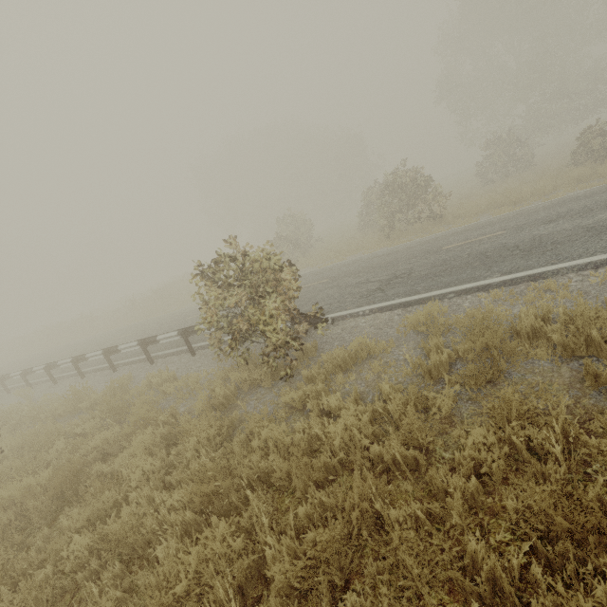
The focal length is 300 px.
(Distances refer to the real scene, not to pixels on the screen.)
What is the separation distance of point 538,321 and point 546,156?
1244 inches

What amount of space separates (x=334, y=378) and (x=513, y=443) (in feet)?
9.17

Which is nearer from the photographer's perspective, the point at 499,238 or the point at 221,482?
the point at 221,482

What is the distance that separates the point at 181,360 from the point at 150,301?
55.7ft

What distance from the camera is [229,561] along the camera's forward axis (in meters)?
2.89

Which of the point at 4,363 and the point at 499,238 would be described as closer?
the point at 499,238

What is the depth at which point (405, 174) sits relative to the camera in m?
16.3

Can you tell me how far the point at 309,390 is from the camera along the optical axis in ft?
15.9

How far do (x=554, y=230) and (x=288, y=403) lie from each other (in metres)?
7.97

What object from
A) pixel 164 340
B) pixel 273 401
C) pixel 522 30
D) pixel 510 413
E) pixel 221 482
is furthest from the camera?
pixel 522 30

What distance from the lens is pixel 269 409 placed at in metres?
5.32

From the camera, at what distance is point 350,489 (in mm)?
3457

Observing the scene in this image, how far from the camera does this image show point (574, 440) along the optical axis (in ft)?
9.61

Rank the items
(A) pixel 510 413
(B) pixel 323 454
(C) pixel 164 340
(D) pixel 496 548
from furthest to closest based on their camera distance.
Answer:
(C) pixel 164 340 > (B) pixel 323 454 > (A) pixel 510 413 > (D) pixel 496 548

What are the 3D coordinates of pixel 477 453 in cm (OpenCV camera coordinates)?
(171, 148, 299)

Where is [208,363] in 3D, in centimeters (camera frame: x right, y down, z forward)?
(-268, 169, 853)

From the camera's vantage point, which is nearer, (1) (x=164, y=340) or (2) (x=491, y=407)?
(2) (x=491, y=407)

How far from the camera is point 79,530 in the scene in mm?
4148

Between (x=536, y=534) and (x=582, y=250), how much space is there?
624cm

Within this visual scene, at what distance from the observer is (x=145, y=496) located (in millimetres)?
4117

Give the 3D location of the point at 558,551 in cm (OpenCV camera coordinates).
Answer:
(184, 179, 219)
